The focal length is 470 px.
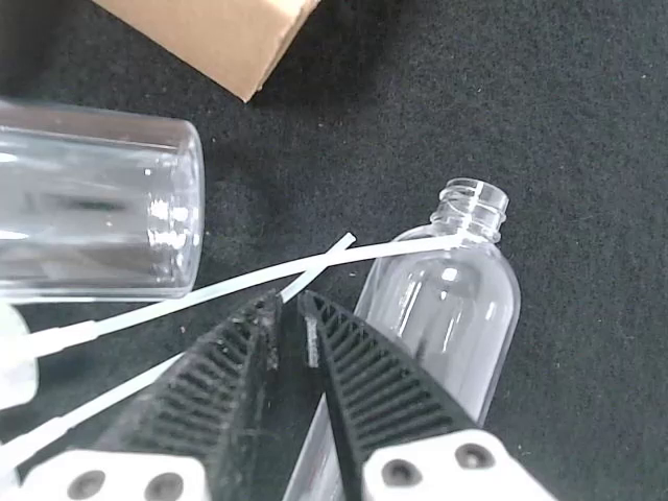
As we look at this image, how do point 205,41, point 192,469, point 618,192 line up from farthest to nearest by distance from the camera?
point 618,192
point 205,41
point 192,469

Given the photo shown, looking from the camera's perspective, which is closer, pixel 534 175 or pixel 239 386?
pixel 239 386

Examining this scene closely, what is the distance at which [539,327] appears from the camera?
0.549 feet

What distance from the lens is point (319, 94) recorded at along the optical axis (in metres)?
0.153

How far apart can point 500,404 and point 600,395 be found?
1.66 inches

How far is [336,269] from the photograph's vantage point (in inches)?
6.03

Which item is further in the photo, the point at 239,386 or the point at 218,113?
the point at 218,113

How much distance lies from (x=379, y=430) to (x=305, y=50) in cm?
11.7

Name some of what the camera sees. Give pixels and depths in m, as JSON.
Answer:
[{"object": "bench", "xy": [586, 124], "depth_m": 0.176}]

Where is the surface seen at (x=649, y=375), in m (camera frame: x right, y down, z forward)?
(0.122, 0.049, 0.179)

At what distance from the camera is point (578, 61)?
0.177m

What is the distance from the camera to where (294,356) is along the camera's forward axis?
138 mm

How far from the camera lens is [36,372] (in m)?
0.126

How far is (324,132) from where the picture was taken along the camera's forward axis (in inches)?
6.03

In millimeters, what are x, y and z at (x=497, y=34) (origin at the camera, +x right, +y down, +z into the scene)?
(60, -75, 167)

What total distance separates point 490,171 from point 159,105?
0.111 meters

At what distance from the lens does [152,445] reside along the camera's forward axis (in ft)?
0.273

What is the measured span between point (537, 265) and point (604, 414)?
0.201 feet
